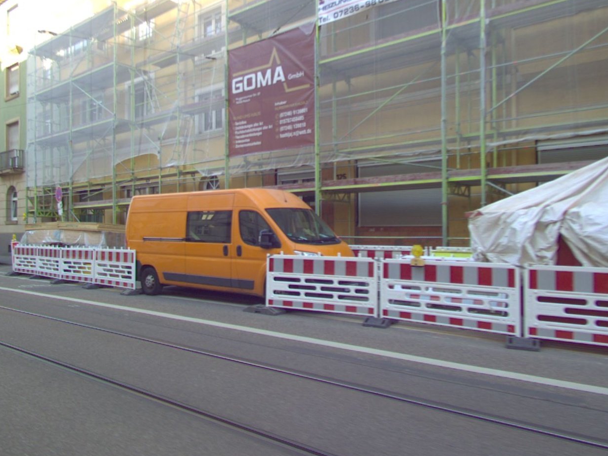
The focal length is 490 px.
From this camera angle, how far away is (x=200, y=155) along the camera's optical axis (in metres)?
17.2

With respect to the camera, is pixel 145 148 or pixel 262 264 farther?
pixel 145 148

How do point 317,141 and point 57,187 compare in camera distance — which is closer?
point 317,141

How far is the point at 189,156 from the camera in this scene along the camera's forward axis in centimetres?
1758

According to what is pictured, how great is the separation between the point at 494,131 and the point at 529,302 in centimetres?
340

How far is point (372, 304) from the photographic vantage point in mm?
10457

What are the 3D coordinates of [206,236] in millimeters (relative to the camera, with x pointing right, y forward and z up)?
(-2209, 10936, -193)

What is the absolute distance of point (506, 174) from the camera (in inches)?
383

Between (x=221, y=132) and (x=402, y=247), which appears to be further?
(x=221, y=132)

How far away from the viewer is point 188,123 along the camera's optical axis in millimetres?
17044

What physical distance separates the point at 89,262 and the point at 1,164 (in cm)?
1782

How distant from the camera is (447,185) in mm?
11222

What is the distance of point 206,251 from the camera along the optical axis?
34.1 feet

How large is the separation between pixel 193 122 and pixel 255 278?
9023 millimetres

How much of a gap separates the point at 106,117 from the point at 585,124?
17464 millimetres

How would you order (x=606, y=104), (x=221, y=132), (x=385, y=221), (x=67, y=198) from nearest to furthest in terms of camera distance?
(x=606, y=104) → (x=385, y=221) → (x=221, y=132) → (x=67, y=198)

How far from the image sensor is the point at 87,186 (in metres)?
19.7

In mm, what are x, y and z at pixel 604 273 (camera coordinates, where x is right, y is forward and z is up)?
(3637, 6495, -537)

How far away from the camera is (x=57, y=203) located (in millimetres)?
18605

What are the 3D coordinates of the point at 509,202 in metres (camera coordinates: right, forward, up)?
(4.42, 11.29, 0.54)

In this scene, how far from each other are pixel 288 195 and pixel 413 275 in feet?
12.6

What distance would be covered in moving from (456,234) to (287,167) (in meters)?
4.34

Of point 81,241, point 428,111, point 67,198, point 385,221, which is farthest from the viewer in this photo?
point 67,198
